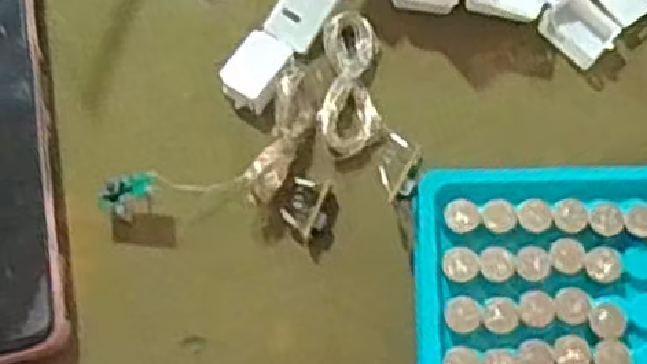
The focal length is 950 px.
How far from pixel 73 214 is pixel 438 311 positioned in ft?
0.436

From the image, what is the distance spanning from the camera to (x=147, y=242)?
33.4 cm

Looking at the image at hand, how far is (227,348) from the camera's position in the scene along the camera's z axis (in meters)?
0.322

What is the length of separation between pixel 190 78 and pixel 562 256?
0.497ft

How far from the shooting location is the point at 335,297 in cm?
32.4

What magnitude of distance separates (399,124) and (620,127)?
0.081 meters

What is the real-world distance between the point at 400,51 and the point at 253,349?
12.1cm

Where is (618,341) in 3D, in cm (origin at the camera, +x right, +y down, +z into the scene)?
(9.1, 4.9, 28.9)

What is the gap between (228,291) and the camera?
32.7 cm

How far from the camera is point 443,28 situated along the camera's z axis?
1.165ft

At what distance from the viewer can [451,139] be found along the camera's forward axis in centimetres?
33.8

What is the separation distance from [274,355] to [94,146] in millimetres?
100

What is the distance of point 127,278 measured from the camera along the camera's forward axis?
331 mm

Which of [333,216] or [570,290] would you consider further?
[333,216]

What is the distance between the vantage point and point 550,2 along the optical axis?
1.124ft

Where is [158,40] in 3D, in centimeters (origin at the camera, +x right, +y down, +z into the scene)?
(-6.2, -5.4, 36.1)

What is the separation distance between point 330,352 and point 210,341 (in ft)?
0.131

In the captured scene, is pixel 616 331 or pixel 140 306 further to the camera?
pixel 140 306

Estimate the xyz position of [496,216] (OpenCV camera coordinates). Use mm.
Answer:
(56, 11, 303)

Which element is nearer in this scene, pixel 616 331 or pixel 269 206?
pixel 616 331

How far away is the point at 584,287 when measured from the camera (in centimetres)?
29.6
